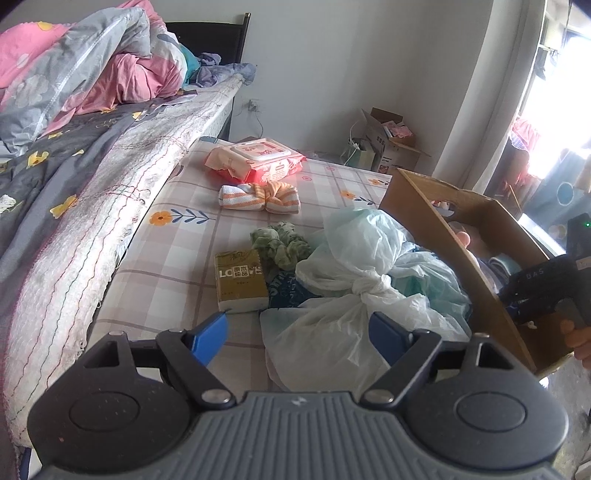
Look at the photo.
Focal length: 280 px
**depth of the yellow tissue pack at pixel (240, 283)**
293 mm.

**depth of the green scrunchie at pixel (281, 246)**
340 mm.

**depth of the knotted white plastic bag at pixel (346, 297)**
241 mm.

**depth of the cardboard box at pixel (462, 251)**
281 mm.

